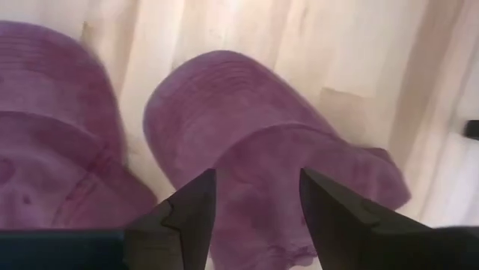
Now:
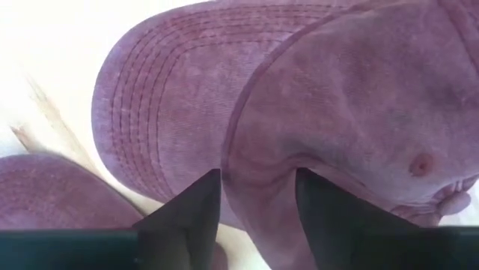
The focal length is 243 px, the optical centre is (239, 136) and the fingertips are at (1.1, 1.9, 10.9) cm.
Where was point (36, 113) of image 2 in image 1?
[111, 31]
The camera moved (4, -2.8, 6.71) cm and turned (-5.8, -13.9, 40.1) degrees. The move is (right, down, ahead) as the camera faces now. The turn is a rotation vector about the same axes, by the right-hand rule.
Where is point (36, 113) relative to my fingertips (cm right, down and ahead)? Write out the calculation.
Match in image 1: (111, 31)
Lens distortion: small
Without the rotation = (111, 31) rotated by (5.8, 13.9, -40.1) degrees = (132, 98)
Parallax in x = 132 - 36 = 96 px
Pixels from centre = 132 - 239 = -107 px
Depth = (focal length · move right - pixels from centre · move ahead) / parallax = (243 · 4 - (-107) · 6.71) / 96 = (972 - (-717.97)) / 96 = 1689.97 / 96 = 17.6 cm
Right of the camera ≈ -14.9 cm
Down from the camera ≈ -1.7 cm
Offset = (right, down, depth) - fingertips = (-14.9, -1.7, 17.6) - (1.1, 1.9, 10.9) = (-16.0, -3.6, 6.7) cm
If I closed now, would that point be between the fingertips? no
